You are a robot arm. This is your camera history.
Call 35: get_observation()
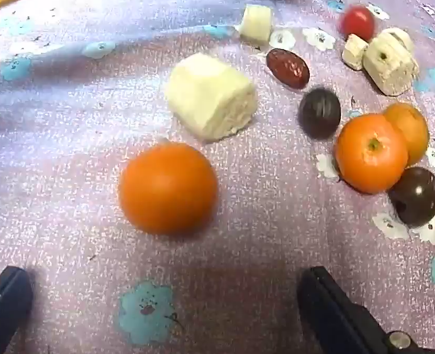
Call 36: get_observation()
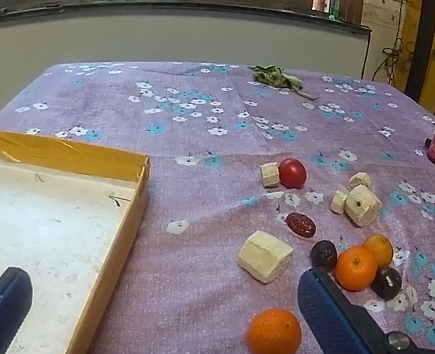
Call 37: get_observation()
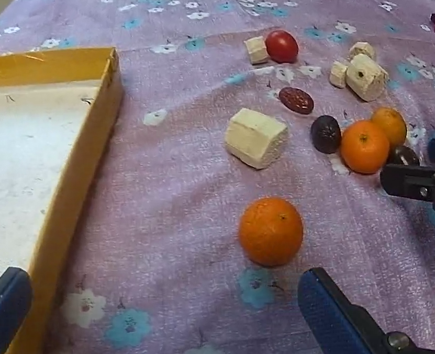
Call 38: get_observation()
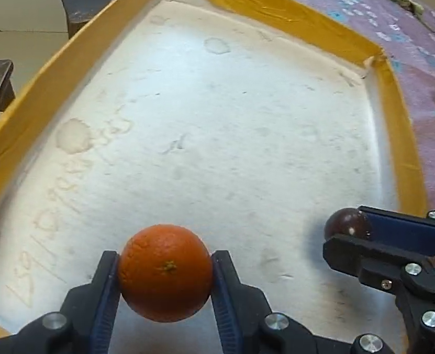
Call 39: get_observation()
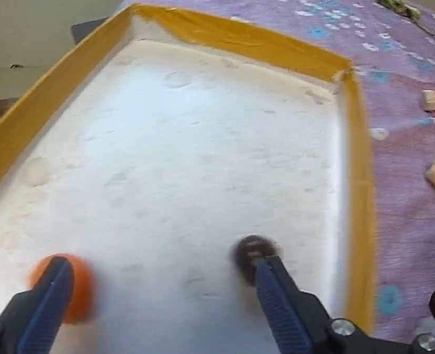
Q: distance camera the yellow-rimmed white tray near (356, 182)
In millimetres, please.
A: 204 mm
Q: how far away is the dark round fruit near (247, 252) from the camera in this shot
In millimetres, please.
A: 166 mm
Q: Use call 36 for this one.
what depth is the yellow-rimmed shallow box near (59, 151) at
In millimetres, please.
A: 295 mm
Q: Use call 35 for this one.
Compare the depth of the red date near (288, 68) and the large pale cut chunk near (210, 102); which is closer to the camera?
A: the large pale cut chunk
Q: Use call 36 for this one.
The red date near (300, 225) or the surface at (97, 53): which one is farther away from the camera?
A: the surface at (97, 53)
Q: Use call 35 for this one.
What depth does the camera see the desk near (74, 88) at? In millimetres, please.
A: 155 mm
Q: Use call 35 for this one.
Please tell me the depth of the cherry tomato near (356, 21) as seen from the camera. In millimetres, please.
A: 195 mm
